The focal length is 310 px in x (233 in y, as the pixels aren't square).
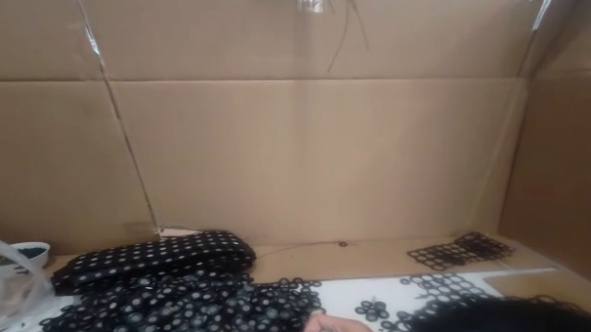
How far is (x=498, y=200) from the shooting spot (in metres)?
0.736

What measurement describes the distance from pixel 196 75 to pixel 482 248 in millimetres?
745

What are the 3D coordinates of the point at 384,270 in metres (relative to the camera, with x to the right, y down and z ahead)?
(0.185, 0.284, 0.590)

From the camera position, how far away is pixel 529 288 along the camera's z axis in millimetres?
515

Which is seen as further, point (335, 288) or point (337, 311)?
point (335, 288)

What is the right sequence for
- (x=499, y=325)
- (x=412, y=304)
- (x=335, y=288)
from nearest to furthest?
(x=499, y=325) → (x=412, y=304) → (x=335, y=288)

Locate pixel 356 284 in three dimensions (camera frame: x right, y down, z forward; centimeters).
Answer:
(11.6, 29.5, 53.4)

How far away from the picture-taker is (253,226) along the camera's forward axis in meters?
0.684

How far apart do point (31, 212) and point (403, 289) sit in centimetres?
77.1

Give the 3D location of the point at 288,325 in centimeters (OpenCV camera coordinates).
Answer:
(-1.0, 31.0, 39.7)

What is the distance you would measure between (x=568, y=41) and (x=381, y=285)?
0.608 metres

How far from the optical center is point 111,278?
48.9 centimetres

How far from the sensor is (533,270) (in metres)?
0.581

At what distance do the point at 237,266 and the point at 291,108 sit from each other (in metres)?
0.412

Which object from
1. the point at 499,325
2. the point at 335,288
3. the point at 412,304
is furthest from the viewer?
the point at 335,288

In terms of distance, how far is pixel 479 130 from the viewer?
0.667 metres

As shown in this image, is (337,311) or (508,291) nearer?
(337,311)

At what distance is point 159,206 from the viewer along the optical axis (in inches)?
25.87

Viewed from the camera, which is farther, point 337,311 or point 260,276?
point 260,276

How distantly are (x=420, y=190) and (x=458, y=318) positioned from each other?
37.0 cm

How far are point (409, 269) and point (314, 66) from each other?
53.3cm

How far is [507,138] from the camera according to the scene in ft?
2.217

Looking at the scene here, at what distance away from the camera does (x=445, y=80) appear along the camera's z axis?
63.8 centimetres
